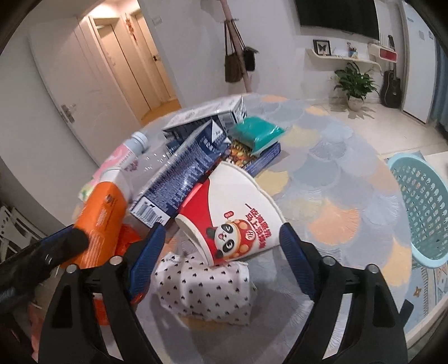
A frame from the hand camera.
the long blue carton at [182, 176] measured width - 3.6cm
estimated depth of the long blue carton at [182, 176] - 16.7cm
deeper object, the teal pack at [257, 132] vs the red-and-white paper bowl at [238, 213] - the teal pack
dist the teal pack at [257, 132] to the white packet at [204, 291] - 16.3cm
